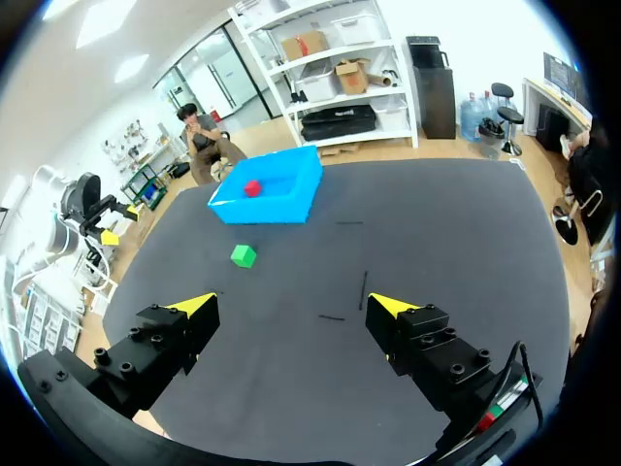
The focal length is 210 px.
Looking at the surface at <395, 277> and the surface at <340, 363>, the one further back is the surface at <395, 277>.
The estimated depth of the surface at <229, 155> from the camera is 2.0 m.
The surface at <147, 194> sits 3.4 m from the camera.
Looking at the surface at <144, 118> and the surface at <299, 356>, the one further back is the surface at <144, 118>.
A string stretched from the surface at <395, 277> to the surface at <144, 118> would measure 5.8 m.
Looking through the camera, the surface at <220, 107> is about 3.5 m away.
